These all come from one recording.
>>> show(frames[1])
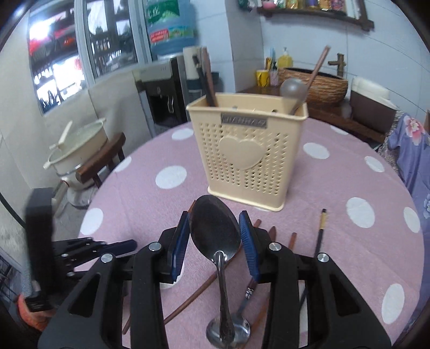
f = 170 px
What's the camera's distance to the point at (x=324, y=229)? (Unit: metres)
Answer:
0.198 metres
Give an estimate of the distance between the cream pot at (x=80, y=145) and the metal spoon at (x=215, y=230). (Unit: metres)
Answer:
0.552 metres
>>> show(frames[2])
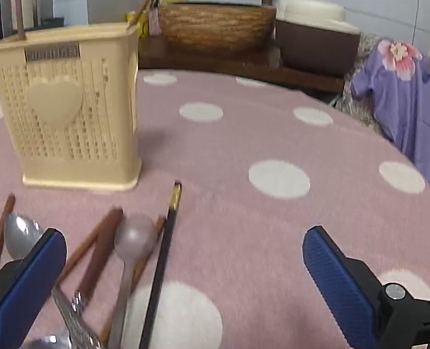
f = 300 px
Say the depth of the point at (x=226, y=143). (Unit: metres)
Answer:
0.379 metres
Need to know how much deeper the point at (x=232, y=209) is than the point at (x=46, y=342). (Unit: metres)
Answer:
0.133 metres
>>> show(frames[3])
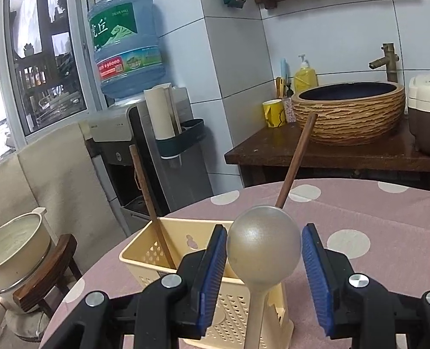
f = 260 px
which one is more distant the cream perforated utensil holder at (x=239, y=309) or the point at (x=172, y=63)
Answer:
The point at (x=172, y=63)
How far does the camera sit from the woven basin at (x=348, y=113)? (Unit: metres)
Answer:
0.614 metres
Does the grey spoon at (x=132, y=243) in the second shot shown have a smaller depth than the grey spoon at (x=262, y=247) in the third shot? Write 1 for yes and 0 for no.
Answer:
0
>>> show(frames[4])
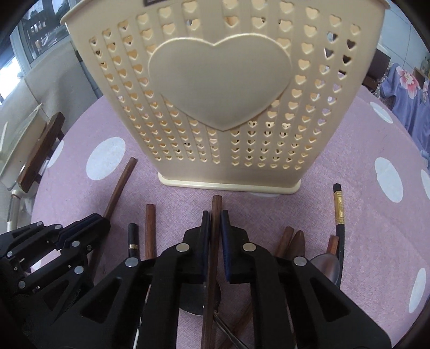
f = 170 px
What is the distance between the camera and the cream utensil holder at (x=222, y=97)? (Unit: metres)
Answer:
0.067 metres
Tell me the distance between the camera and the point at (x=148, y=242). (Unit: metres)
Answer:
0.114 metres
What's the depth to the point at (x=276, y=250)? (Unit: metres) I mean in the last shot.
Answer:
0.107 metres
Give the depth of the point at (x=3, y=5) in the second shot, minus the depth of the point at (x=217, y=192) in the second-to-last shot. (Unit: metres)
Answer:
-0.550 metres
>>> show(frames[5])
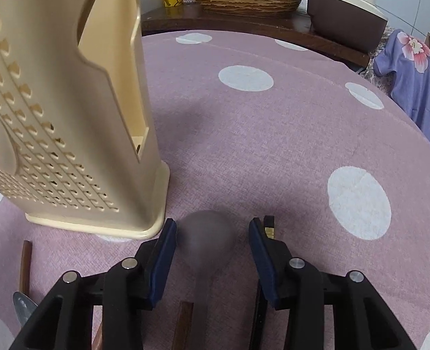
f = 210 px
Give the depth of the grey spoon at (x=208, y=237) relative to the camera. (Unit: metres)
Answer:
0.124 metres
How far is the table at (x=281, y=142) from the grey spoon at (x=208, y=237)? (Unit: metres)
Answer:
0.102 metres
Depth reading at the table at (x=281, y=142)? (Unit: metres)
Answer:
0.172 metres
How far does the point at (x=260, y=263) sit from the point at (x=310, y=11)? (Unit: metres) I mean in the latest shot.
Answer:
0.594 metres
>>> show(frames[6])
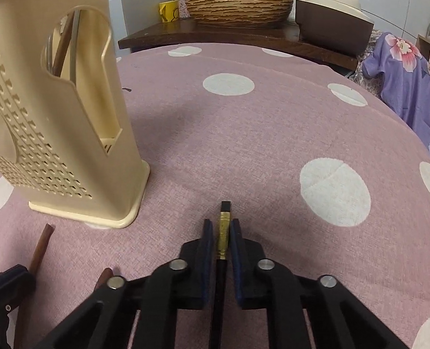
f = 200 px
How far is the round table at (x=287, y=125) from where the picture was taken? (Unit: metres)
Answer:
0.194 metres
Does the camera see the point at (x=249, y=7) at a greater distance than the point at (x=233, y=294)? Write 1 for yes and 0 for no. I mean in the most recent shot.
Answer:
1
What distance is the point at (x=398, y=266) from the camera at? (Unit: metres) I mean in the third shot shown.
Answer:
0.279 metres
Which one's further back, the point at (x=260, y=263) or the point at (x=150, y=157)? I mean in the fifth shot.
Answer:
The point at (x=150, y=157)
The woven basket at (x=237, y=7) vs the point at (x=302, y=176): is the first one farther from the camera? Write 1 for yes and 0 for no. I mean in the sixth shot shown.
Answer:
1
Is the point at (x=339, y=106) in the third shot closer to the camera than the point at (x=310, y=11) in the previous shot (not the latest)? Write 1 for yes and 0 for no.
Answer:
0
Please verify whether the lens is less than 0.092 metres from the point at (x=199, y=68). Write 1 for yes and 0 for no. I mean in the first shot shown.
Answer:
0
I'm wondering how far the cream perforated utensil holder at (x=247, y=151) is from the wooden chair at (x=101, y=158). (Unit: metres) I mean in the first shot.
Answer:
0.461 metres
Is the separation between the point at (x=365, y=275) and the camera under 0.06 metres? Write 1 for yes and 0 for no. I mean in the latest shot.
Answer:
0
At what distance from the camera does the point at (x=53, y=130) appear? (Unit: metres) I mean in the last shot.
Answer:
0.063 metres
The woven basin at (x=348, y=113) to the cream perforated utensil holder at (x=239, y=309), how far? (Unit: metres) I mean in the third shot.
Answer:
0.601 metres
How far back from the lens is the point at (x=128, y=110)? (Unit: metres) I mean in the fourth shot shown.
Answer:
0.079 metres
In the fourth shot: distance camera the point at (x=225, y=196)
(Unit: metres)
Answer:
0.135 metres
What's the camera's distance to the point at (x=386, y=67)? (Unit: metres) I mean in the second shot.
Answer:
0.627 metres
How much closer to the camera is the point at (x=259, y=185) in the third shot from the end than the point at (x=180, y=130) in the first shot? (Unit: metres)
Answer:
0.370 metres
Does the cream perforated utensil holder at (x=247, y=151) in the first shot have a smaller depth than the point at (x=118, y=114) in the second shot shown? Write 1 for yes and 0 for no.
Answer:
1
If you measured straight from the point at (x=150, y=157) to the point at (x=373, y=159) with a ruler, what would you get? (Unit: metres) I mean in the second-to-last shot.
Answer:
0.200 metres
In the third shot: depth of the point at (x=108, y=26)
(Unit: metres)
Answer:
0.742 metres
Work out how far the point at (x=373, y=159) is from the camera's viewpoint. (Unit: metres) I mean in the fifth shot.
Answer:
0.162 metres
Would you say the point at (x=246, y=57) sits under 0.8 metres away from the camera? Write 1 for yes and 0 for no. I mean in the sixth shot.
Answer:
1
